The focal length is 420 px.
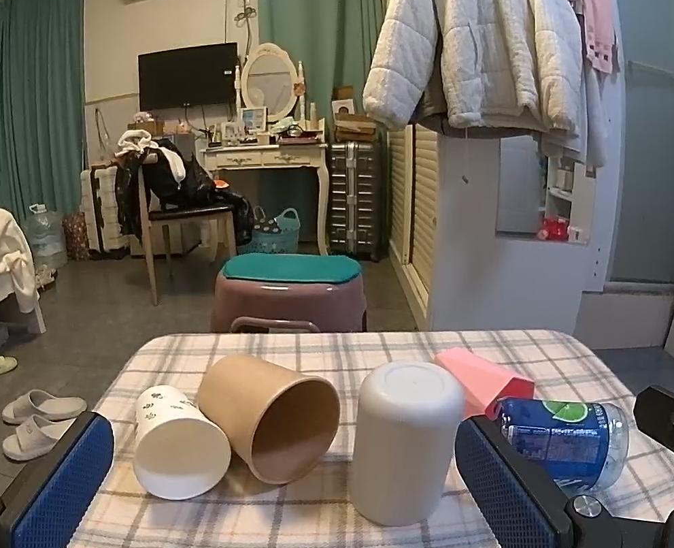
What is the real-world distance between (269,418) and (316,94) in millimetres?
2603

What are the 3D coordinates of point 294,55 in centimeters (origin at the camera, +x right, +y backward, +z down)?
(-24.2, -253.0, -146.6)

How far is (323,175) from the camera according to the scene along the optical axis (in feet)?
7.786

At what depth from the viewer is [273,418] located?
34.6 centimetres

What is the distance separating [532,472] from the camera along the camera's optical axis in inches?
2.95

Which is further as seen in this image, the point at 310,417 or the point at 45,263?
the point at 45,263

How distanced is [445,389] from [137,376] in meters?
0.338

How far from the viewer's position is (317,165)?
92.73 inches

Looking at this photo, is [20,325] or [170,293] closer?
[20,325]

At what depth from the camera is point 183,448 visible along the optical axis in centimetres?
26.2

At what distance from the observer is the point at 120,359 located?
1393mm

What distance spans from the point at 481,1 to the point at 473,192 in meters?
0.600

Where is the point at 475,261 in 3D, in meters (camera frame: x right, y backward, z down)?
(0.465, -1.349, -0.046)

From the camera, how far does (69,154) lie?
2.767 metres

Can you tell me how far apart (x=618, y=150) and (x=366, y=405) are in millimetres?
1546

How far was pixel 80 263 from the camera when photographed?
8.318 ft

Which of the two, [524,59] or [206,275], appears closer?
[524,59]

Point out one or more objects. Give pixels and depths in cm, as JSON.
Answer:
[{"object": "hanging jacket", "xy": [476, 37], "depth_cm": 95.9}, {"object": "blue plastic cup", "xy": [564, 442], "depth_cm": 25.0}, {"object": "brown paper cup", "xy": [275, 425], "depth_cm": 34.2}, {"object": "purple stool", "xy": [289, 292], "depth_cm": 83.8}, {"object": "white paper cup", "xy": [177, 442], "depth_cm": 25.9}, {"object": "pink cup", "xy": [479, 380], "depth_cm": 33.7}]
